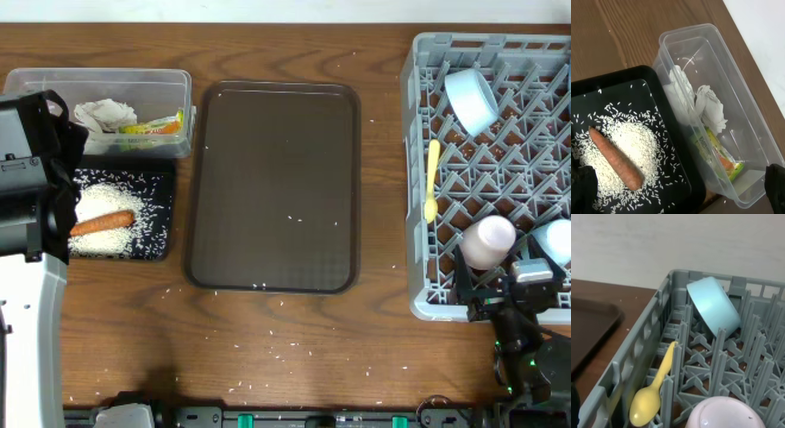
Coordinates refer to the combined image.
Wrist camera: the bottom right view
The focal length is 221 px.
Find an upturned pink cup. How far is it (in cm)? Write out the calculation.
Position in the image: (725, 420)
Endpoints: (688, 419), (761, 419)
Size in the image = 761 - 688 = 73 px
Actual size ≈ 5.4 cm
Depth = focal length · actual size / size in the image = 221 · 5.4 / 73 = 16.3 cm
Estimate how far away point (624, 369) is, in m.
0.24
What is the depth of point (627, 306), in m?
0.53
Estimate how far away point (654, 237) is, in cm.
56.8
